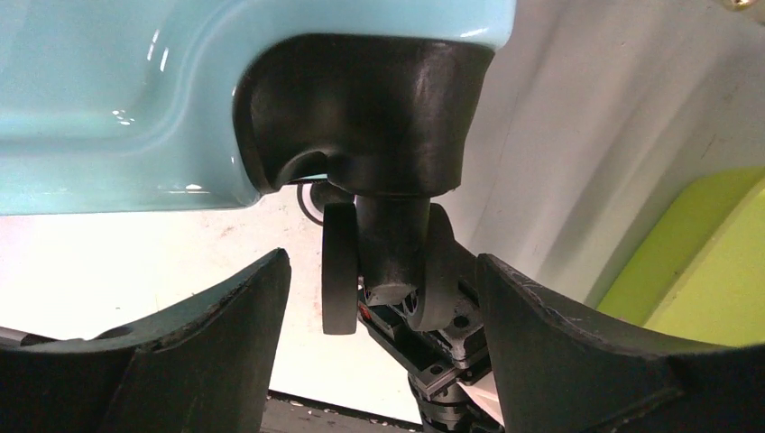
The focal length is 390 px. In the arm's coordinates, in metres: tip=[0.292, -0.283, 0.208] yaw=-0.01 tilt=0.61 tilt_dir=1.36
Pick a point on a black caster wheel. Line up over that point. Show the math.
Black caster wheel: pixel (341, 269)
Going straight down, the gripper lands at: (378, 263)
Gap right in the image: about -0.014 m
Gap up in the image: about 0.003 m
Image right, in the arm's axes = (cos(yaw), sin(yaw)) = (cos(-0.01), sin(-0.01)) = (1.000, -0.010)
Image up, in the arm's axes = (-sin(yaw), cos(yaw)) = (0.010, 1.000)
Move = gap right * image right + gap up * image up = -0.014 * (1.000, -0.010) + 0.003 * (0.010, 1.000) = (-0.014, 0.003) m
Target = tip + move = (0.292, -0.283) + (-0.014, 0.003) = (0.278, -0.280) m
Distance to move = sqrt((-0.014)^2 + 0.003^2) = 0.014 m
Lined up before moving (within 0.02 m)? 0.014 < 0.02, so yes
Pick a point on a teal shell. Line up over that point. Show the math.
Teal shell: pixel (117, 108)
Going straight down, the gripper lands at: (378, 263)
Gap right in the image: about -0.066 m
Gap up in the image: about 0.058 m
Image right, in the arm's axes = (cos(yaw), sin(yaw)) = (cos(-0.01), sin(-0.01)) = (1.000, -0.010)
Image up, in the arm's axes = (-sin(yaw), cos(yaw)) = (0.010, 1.000)
Move = gap right * image right + gap up * image up = -0.066 * (1.000, -0.010) + 0.058 * (0.010, 1.000) = (-0.065, 0.059) m
Target = tip + move = (0.292, -0.283) + (-0.065, 0.059) = (0.227, -0.224) m
Distance to move = sqrt((-0.065)^2 + 0.059^2) = 0.088 m
Lined up before moving (within 0.02 m)? 0.088 >= 0.02, so no
